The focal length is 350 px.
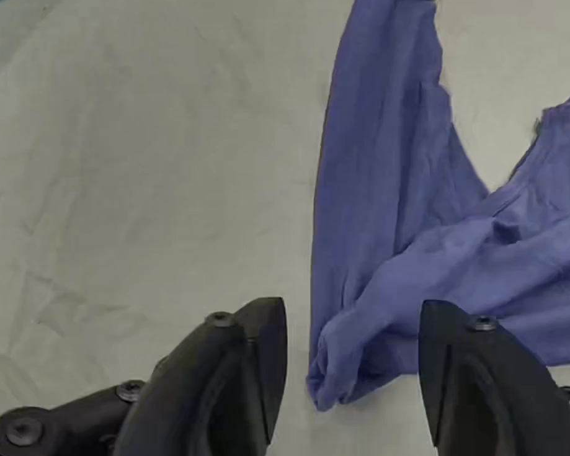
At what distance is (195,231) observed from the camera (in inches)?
8.82

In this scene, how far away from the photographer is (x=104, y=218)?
0.229 m

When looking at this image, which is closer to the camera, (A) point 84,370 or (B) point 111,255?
(A) point 84,370

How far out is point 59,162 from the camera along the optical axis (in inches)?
9.75

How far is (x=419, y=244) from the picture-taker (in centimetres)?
20.3

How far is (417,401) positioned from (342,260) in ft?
0.308

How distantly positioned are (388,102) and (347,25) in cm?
11.9

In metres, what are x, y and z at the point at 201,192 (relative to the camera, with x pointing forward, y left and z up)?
(0.235, 0.056, 0.022)

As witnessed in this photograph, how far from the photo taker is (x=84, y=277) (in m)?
0.212

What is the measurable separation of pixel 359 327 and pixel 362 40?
0.248 meters

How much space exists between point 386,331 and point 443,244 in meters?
0.062

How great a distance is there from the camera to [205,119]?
262 millimetres

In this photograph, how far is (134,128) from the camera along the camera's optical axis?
260 mm

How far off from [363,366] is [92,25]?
420 mm

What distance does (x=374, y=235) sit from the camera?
21.2 centimetres

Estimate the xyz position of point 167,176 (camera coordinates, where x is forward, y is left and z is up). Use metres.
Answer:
(0.241, 0.083, 0.033)

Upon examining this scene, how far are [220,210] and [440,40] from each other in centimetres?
28.1

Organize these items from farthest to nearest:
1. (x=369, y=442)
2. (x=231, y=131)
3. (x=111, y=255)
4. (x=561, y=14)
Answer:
(x=561, y=14) > (x=231, y=131) > (x=111, y=255) > (x=369, y=442)

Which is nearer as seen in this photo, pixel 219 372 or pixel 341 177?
pixel 219 372

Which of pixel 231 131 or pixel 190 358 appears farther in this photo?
pixel 231 131

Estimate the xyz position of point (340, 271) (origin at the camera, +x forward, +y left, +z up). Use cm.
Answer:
(21.0, -3.2, -2.6)

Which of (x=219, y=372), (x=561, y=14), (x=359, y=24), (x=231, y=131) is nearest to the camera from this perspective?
(x=219, y=372)

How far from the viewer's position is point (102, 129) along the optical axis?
0.855 feet
